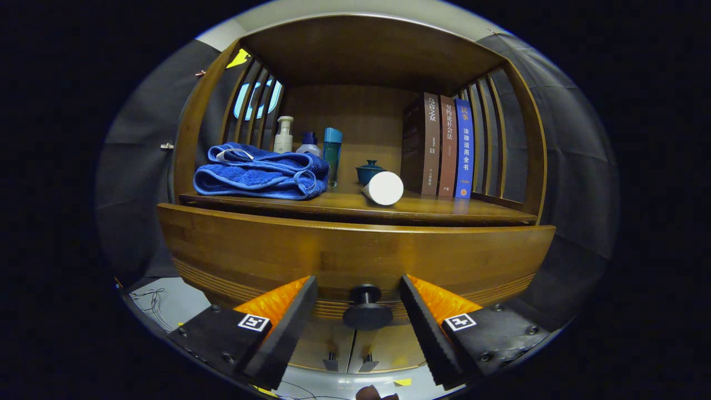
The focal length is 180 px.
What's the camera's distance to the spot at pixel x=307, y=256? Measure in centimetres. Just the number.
13.7
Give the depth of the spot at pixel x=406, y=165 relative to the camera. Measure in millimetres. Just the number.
461
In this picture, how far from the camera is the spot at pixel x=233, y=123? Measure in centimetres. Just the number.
27.8
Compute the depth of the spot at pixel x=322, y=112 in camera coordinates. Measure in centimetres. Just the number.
47.9
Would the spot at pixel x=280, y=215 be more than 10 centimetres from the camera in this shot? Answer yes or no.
yes
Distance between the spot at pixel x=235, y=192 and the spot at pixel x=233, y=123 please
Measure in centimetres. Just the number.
24.1
